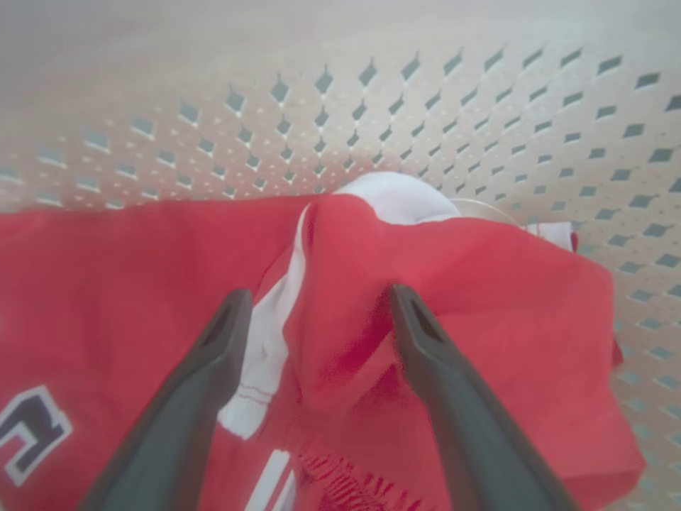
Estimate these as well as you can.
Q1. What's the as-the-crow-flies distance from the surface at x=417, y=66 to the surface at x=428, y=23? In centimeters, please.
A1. About 1.3 centimeters

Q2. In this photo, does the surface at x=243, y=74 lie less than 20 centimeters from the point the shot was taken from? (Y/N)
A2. Y

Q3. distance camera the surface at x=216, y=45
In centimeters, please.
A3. About 10.3 centimeters

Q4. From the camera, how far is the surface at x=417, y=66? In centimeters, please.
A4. About 12.2 centimeters

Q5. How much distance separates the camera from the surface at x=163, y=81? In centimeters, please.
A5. About 10.9 centimeters

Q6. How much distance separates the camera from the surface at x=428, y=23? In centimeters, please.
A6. About 11.3 centimeters

